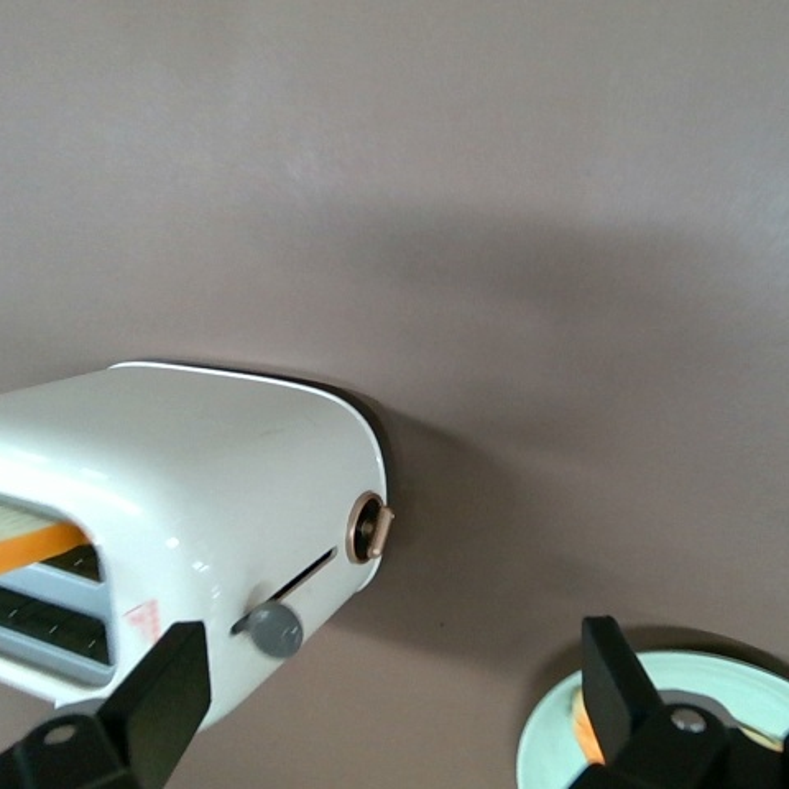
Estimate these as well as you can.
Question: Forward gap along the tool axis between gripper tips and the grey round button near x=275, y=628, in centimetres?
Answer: About 9.5 centimetres.

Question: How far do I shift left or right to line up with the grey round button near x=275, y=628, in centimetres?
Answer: Best guess: 5.8 centimetres to the left.

